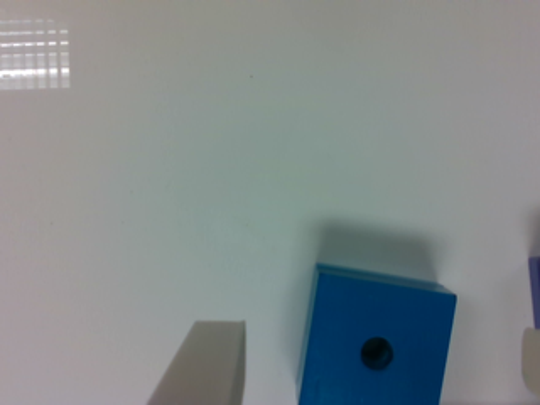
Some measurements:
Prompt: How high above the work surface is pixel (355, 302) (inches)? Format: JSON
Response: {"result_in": 1.2}

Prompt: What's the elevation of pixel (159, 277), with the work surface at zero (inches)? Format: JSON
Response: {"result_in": 0.0}

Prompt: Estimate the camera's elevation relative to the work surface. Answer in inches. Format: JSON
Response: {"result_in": 11.1}

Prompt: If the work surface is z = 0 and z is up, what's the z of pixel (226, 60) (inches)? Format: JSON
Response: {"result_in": 0.0}

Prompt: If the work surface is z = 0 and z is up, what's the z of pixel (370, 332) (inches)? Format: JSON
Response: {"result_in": 1.2}

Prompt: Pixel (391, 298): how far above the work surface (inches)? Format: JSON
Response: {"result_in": 1.2}

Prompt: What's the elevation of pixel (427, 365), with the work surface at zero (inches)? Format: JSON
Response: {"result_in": 1.2}

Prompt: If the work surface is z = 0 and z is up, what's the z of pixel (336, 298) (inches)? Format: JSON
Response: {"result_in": 1.2}

